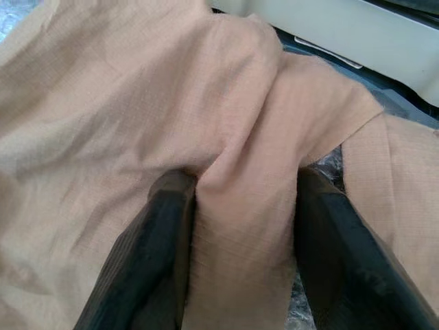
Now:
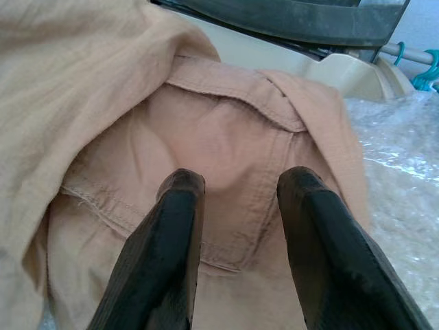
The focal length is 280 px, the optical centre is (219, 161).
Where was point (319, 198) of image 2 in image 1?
on the gripper
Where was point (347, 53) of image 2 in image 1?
out of view
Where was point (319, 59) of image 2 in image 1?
out of view
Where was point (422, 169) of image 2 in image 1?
out of view
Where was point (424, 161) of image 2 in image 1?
out of view
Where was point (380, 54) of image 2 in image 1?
out of view
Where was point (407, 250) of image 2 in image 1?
out of view
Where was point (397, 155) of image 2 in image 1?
out of view
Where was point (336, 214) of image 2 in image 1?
on the gripper
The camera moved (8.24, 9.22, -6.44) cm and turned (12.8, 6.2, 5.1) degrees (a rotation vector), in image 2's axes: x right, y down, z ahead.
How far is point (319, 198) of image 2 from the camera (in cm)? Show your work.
Match in image 1: it moves with the camera, so can't triangulate
Depth ≈ 7.3 cm
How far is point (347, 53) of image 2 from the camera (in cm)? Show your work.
Match in image 1: out of view, so can't triangulate
Depth ≈ 40.3 cm
